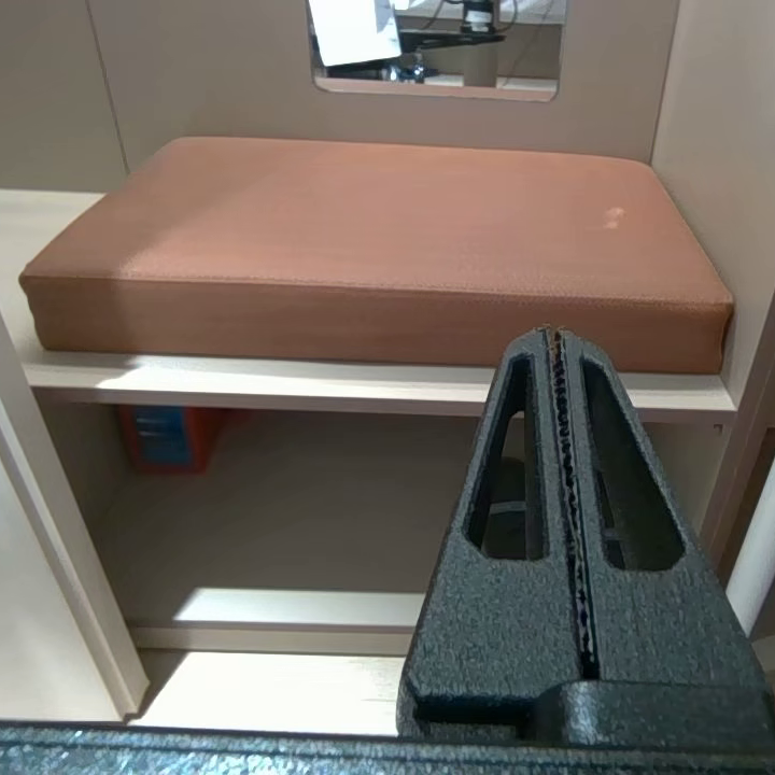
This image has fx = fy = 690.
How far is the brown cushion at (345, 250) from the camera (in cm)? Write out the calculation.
True size ≈ 67.6 cm
Edges: (54, 240), (710, 264)
Apparent size = √((710 − 54)² + (264 − 240)²) = 656 px
Depth = focal length × true size ÷ apparent size = 690 × 67.6 ÷ 656 = 71.1 cm
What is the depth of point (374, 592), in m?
0.909
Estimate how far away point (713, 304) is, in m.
0.672
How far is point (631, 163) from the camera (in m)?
0.993
